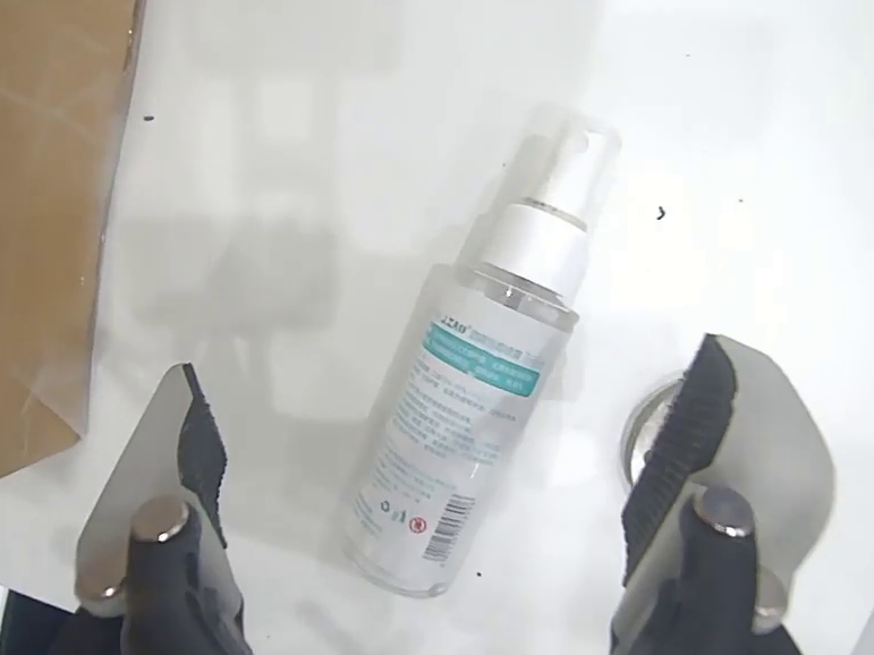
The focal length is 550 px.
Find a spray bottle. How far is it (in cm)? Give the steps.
Position in the image: (467, 415)
Edges: (376, 581), (594, 125)
Apparent size = sqrt((594 - 376)**2 + (581 - 125)**2) = 505 px
True size ~ 15.0 cm
Distance from the camera = focal length * true size / apparent size = 550 * 15.0 / 505 = 16.3 cm
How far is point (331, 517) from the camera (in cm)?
19.9
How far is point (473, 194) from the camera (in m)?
0.178
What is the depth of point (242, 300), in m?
0.190
